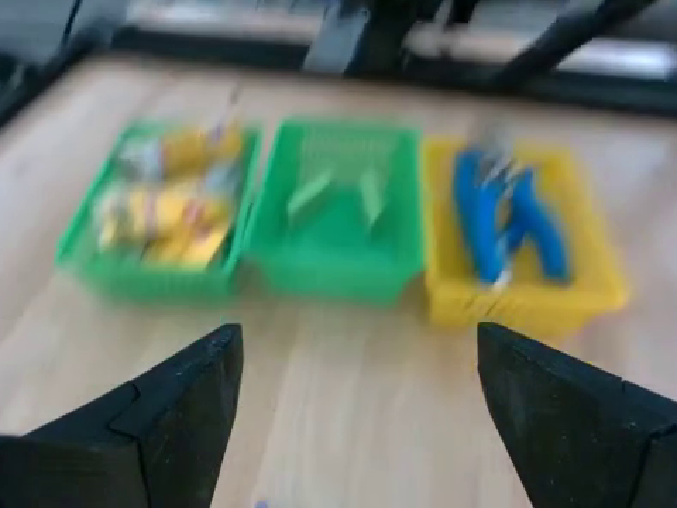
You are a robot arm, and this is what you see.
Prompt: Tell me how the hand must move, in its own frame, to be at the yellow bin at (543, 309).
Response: right 5.0 inches; down 2.6 inches; forward 6.0 inches

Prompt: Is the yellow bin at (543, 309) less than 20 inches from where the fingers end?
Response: yes

